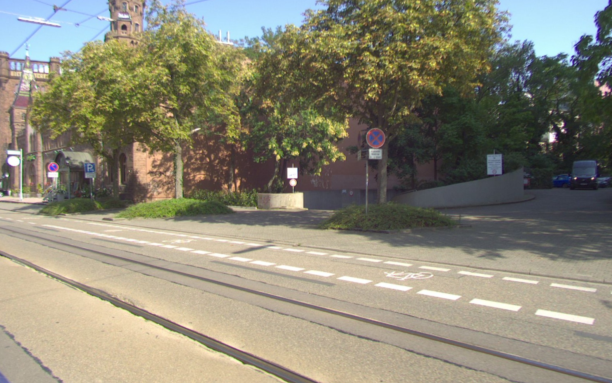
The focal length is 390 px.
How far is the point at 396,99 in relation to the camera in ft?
40.6

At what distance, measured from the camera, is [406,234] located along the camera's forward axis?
36.5ft

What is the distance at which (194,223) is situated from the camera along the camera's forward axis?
16.8 m

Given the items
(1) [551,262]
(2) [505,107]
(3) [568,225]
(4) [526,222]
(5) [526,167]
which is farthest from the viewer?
(2) [505,107]

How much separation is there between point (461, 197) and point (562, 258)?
54.0 ft

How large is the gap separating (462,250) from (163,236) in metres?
9.00

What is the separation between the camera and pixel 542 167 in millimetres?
47128

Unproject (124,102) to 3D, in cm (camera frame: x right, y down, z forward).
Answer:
(-848, -404, 1780)

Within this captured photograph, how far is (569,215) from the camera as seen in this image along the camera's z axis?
1565 cm

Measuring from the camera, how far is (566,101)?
2422 inches

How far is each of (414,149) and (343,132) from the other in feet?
15.9

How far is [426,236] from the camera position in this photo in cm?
1090

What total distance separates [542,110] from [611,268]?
49385 millimetres

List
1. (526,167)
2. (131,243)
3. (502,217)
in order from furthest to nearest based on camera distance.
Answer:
(526,167), (502,217), (131,243)

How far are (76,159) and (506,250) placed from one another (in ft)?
114

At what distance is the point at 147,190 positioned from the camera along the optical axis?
99.5 ft

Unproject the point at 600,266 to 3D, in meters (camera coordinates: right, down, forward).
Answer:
(5.27, 1.29, 7.06)

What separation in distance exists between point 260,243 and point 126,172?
24.5 meters

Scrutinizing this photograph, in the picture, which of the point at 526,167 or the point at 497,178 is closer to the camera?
the point at 497,178

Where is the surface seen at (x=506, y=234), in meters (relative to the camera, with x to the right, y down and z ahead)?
(5.67, 1.17, 11.10)

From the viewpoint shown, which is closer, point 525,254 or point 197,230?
point 525,254

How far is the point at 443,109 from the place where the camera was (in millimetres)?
25054

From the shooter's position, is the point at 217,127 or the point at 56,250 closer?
the point at 56,250
